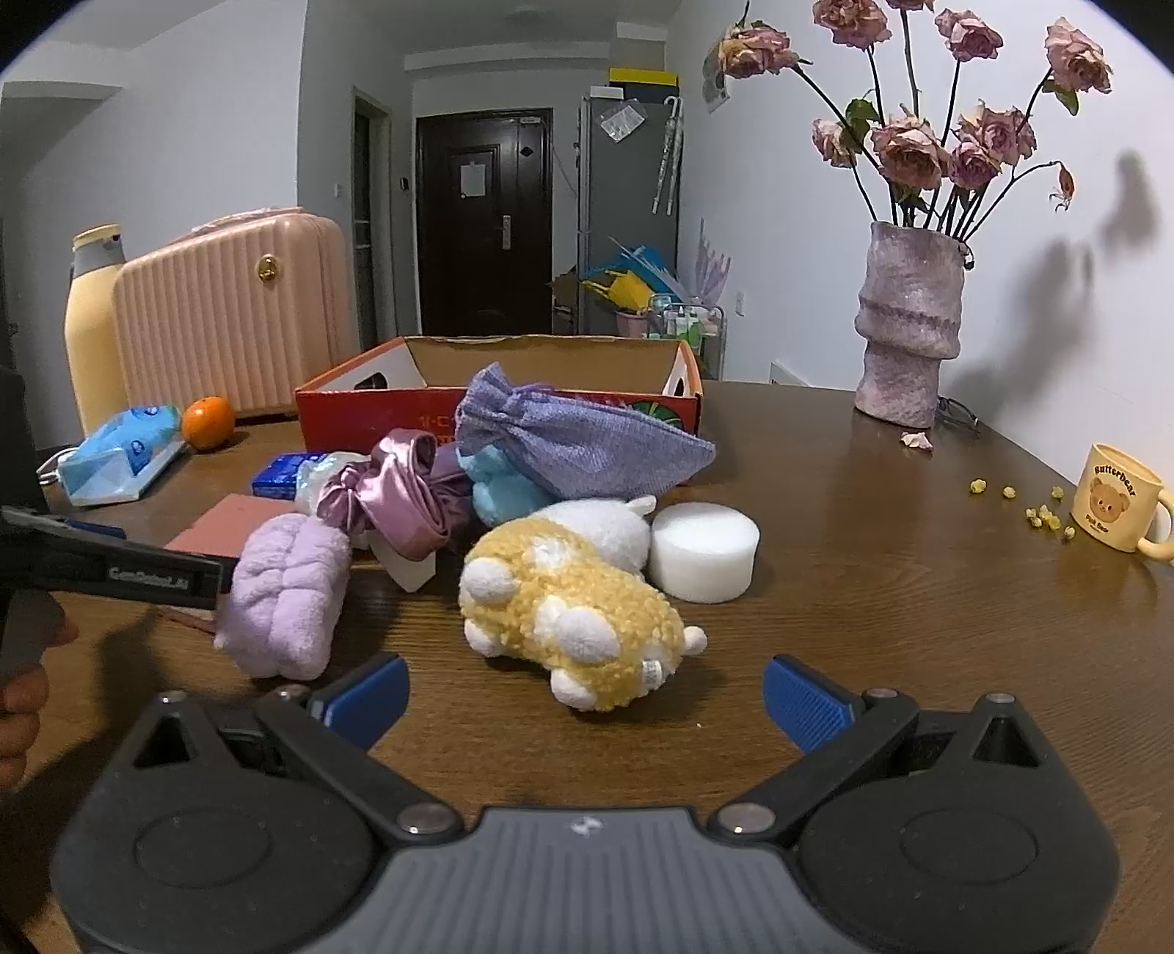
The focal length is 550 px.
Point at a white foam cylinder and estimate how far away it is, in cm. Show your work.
Position in the image: (705, 544)
Opposite edges: (650, 549), (755, 557)
Size in the image = √((755 - 650)² + (557 - 549)²) = 105 px
Real size ≈ 5.5 cm
Distance from the camera = focal length · real size / size in the image = 550 · 5.5 / 105 = 28.8 cm
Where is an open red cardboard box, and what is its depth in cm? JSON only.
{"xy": [353, 412], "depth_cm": 39.3}
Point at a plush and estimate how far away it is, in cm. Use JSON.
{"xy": [580, 610], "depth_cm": 19.4}
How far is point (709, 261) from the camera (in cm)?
211.1
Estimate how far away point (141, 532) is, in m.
0.331
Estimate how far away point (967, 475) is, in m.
0.446
